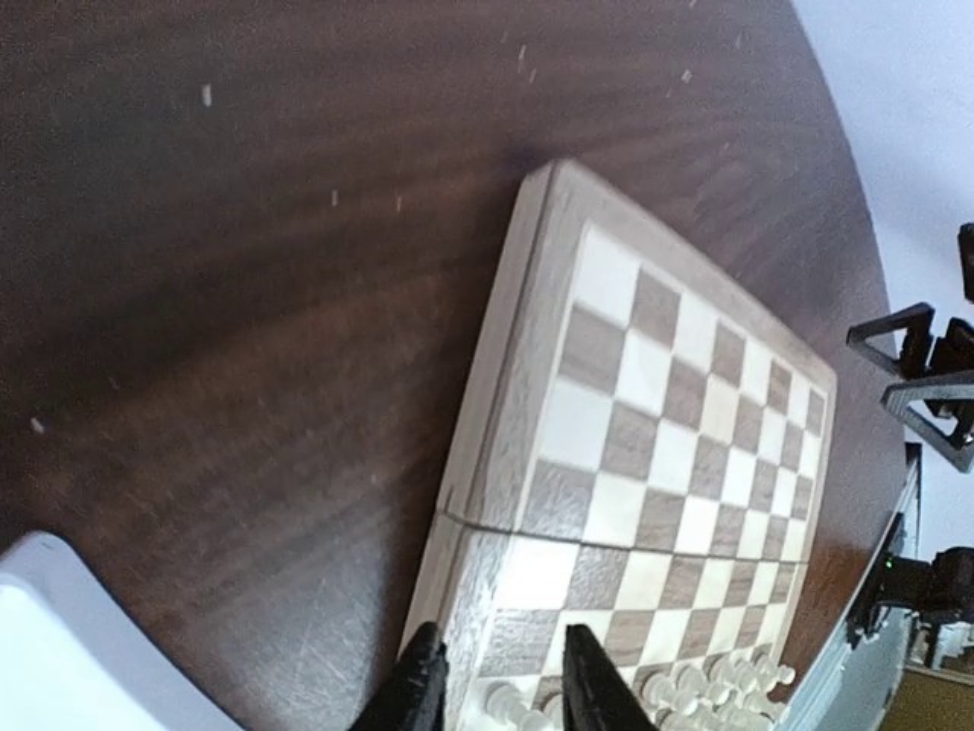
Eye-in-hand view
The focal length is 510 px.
the square wooden chessboard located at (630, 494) L/R of the jaws: right
fingertip approach offset of the square wooden chessboard: 4.2 inches
